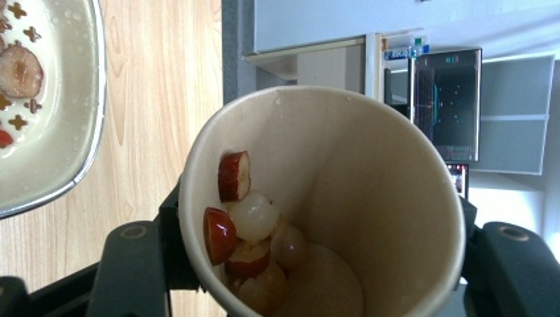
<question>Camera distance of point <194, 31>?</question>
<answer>Roughly 40.6 centimeters</answer>
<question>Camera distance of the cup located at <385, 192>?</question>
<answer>Roughly 10.2 centimeters</answer>
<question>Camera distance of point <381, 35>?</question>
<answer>Roughly 131.0 centimeters</answer>
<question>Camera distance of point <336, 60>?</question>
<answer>Roughly 140.2 centimeters</answer>
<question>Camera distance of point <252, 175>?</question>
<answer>Roughly 12.4 centimeters</answer>
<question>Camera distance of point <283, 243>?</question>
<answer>Roughly 11.8 centimeters</answer>
